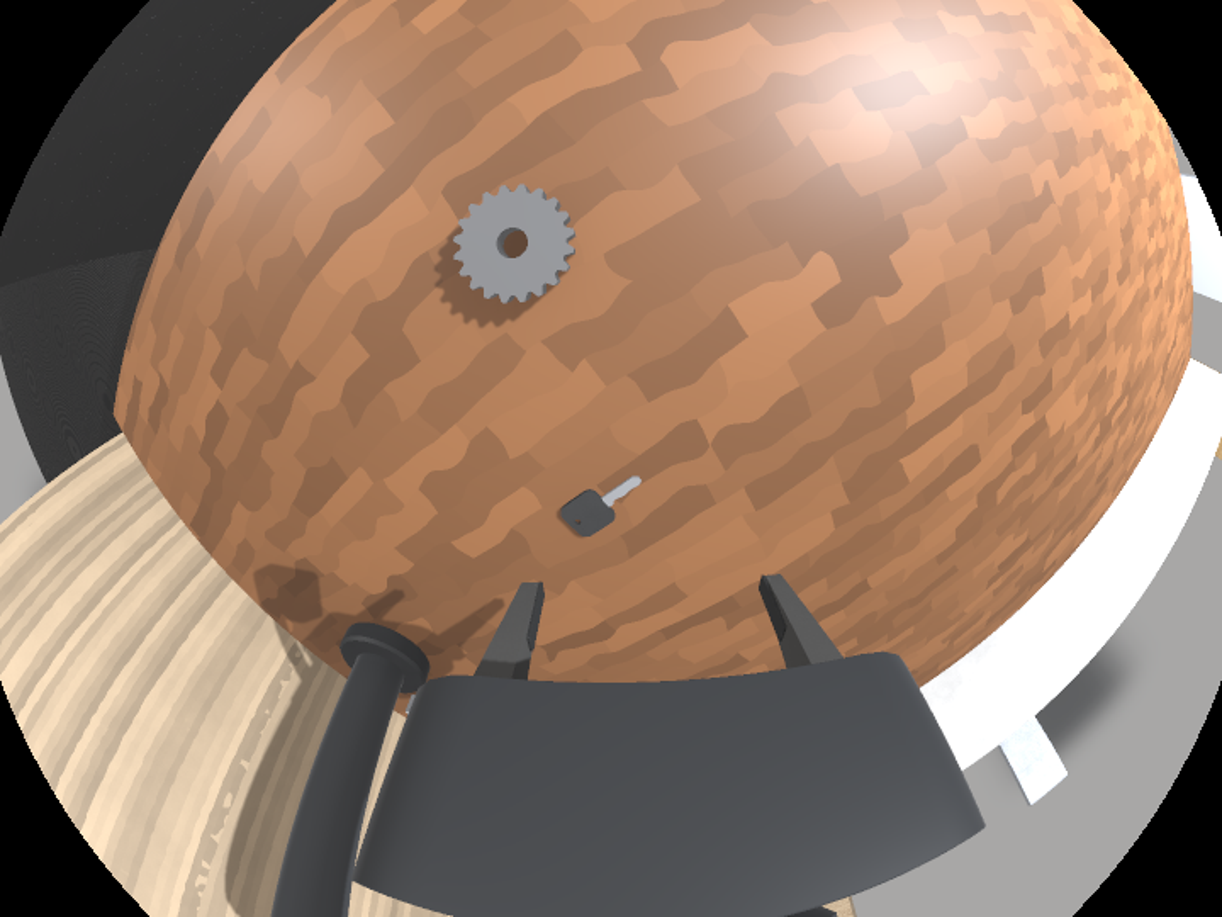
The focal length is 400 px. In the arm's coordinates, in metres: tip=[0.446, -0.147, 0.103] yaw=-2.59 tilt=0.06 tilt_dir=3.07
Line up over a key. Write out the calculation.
Key: at (594, 508)
Spot straight below the gripper: (628, 440)
Error right in the image ≈ -0.021 m
Error up in the image ≈ -0.044 m
Image right, in the arm's axes = (cos(yaw), sin(yaw)) = (cos(-2.59), sin(-2.59)) = (-0.852, -0.524)
Image up, in the arm's axes = (-sin(yaw), cos(yaw)) = (0.524, -0.852)
Move = error right × image right + error up × image up = -0.021 × (-0.852, -0.524) + (-0.044) × (0.524, -0.852) = (-0.005, 0.048) m
Goal = tip + move = (0.446, -0.147) + (-0.005, 0.048) = (0.441, -0.099) m
Distance to move = √((-0.005)² + 0.048²) = 0.048 m
Lined up already (within 0.02 m)? 0.048 ≥ 0.02, so no
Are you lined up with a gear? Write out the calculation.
Gear: at (491, 241)
Spot straight below the gripper: (628, 440)
Error right in the image ≈ -0.063 m
Error up in the image ≈ 0.111 m
Image right, in the arm's axes = (cos(yaw), sin(yaw)) = (cos(-2.59), sin(-2.59)) = (-0.852, -0.524)
Image up, in the arm's axes = (-sin(yaw), cos(yaw)) = (0.524, -0.852)
Move = error right × image right + error up × image up = -0.063 × (-0.852, -0.524) + 0.111 × (0.524, -0.852) = (0.112, -0.062) m
Goal = tip + move = (0.446, -0.147) + (0.112, -0.062) = (0.558, -0.209) m
Distance to move = √(0.112² + (-0.062)²) = 0.128 m
Lined up (within 0.02 m)? 0.128 ≥ 0.02, so no
